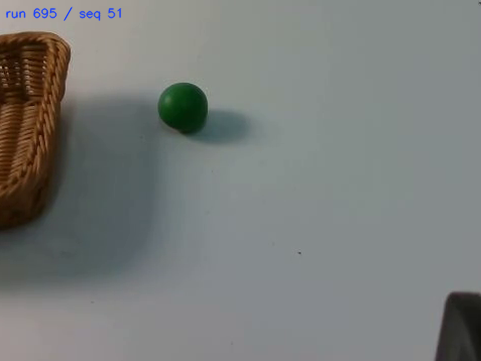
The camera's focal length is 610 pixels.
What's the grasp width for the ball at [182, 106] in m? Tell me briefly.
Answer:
0.044m or so.
